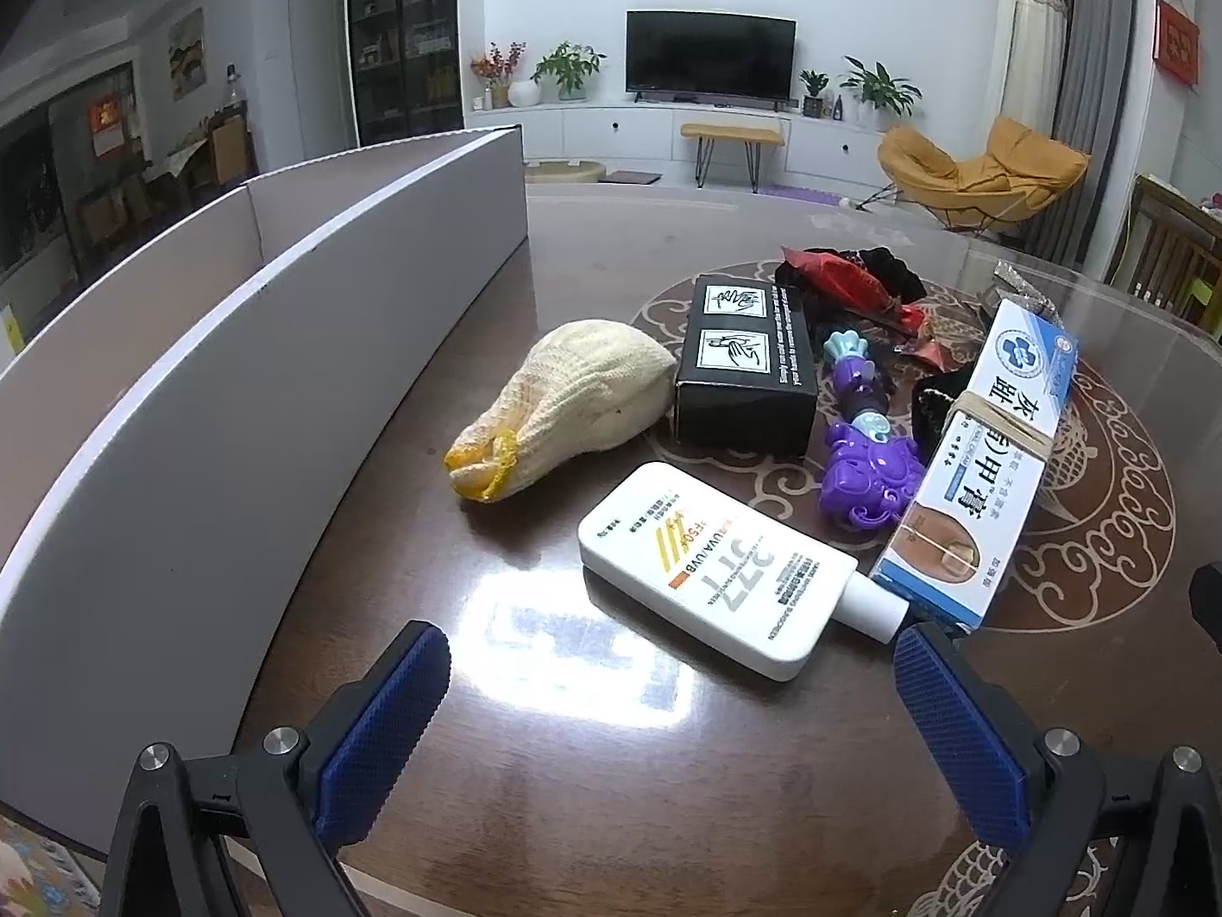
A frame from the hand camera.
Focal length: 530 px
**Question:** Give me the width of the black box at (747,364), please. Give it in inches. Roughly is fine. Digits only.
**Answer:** 2

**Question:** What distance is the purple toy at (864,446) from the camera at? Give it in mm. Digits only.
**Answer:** 208

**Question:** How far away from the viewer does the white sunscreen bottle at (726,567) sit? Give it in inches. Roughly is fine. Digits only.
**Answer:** 7

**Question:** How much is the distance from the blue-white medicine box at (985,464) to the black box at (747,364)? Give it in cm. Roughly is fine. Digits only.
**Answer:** 11

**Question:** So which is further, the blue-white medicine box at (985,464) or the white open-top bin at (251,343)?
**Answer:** blue-white medicine box

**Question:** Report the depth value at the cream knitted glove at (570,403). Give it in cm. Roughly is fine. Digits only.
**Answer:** 19

